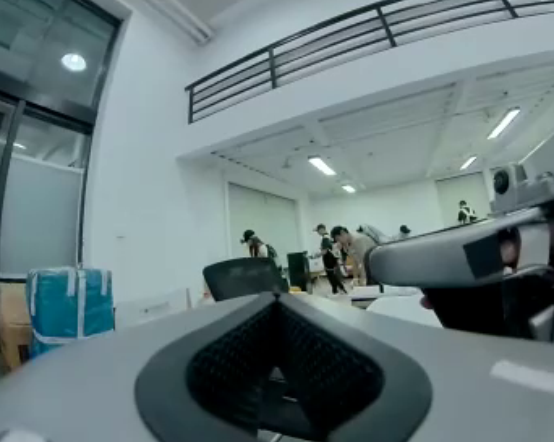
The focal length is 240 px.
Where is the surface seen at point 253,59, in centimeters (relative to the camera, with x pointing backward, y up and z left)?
(-288.6, 220.6, 32.2)

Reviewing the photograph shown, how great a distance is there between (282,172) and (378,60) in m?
3.351

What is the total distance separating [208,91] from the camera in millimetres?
3240

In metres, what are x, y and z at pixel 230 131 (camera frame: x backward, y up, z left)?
(-2.816, 1.079, 0.566)

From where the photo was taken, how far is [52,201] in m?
2.018

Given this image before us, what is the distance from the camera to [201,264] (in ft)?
11.519

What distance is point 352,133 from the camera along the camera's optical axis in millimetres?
3469

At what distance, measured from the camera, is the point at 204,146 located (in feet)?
9.859

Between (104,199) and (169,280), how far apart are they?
1275 millimetres

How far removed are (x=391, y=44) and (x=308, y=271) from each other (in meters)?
4.669

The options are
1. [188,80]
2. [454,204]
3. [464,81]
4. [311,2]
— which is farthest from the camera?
[454,204]

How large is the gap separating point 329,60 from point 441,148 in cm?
326.1

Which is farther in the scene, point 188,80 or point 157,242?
point 188,80

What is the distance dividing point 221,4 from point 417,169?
5.617 metres

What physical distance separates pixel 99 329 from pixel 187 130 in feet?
8.822

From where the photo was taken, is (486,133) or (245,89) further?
(486,133)

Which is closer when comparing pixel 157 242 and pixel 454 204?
pixel 157 242

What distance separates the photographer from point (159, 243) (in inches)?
114.77

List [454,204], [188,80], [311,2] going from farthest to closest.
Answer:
[454,204] → [188,80] → [311,2]

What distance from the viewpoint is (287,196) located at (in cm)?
617.2

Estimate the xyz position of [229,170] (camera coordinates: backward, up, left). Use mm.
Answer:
(-4270, 890, 859)

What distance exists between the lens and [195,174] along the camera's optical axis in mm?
3534

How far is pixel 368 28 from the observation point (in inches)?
85.82
